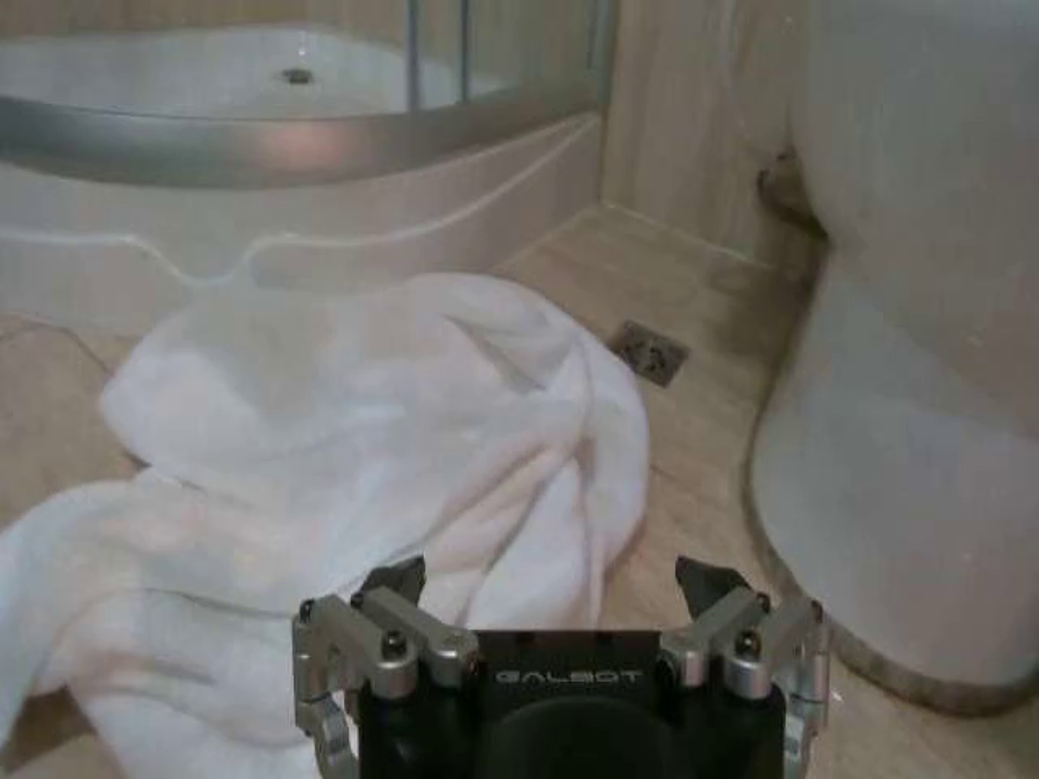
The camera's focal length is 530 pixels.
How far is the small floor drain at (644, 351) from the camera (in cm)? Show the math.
Physical size ≈ 9.7 cm
Opposite edges: (615, 335), (678, 369)
Size in pixels = √((678 − 615)² + (369 − 335)²) = 72 px
Distance from the camera = focal length × physical size ÷ size in pixels = 530 × 9.7 ÷ 72 = 71.4 cm
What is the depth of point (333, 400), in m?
0.52
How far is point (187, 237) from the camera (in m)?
0.62
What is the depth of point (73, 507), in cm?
39.7
